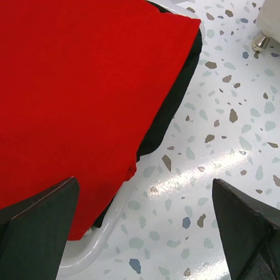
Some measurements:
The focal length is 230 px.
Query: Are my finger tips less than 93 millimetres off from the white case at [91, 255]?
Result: no
